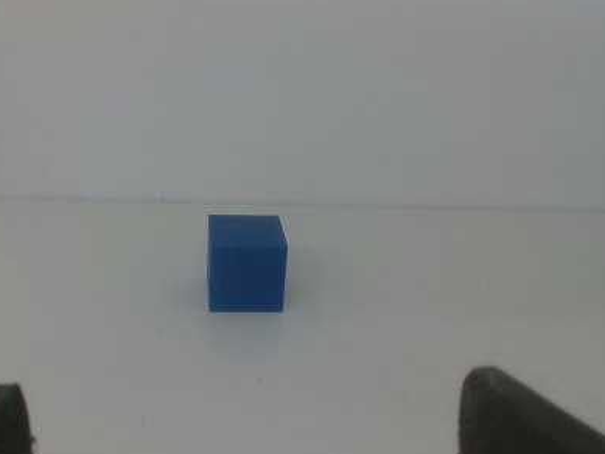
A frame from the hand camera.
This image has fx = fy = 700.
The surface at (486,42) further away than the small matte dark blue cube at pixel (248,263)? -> Yes
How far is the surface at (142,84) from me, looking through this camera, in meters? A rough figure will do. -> Roughly 0.59 meters
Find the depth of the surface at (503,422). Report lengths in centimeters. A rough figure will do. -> Roughly 10 centimeters
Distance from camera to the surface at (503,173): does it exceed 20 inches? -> Yes
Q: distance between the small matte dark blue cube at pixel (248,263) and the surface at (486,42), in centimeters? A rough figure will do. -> Roughly 30 centimeters
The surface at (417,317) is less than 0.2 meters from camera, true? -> No
